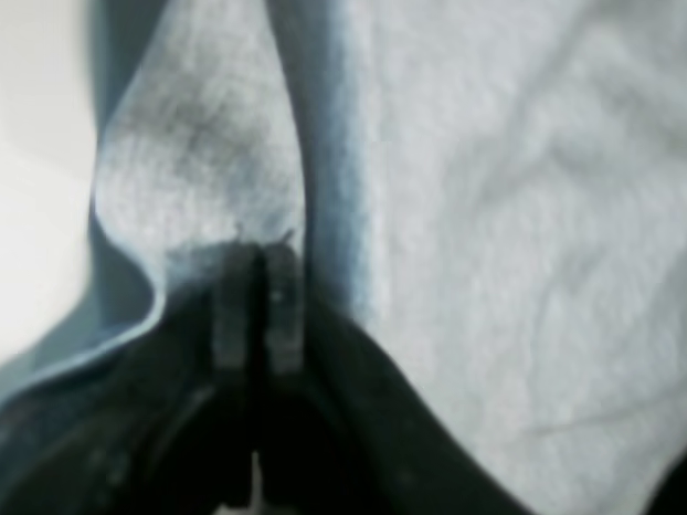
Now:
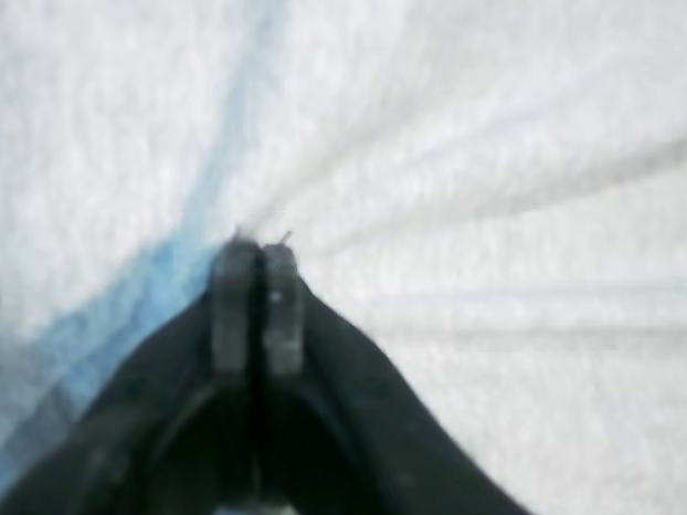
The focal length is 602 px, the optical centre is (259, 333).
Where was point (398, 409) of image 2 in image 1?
on the gripper
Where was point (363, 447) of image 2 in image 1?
on the gripper
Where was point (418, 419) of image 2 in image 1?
on the gripper
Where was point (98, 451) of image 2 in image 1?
on the gripper
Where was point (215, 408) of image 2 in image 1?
on the gripper
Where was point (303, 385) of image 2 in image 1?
on the gripper
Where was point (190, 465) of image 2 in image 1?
on the gripper
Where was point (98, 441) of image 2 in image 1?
on the gripper
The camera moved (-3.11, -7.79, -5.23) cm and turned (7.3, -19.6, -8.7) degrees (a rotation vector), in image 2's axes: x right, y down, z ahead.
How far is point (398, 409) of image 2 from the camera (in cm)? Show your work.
In image 1: it moves with the camera, so can't triangulate
Depth: about 9.6 cm
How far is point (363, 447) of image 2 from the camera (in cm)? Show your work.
In image 1: it moves with the camera, so can't triangulate
Depth: about 8.8 cm
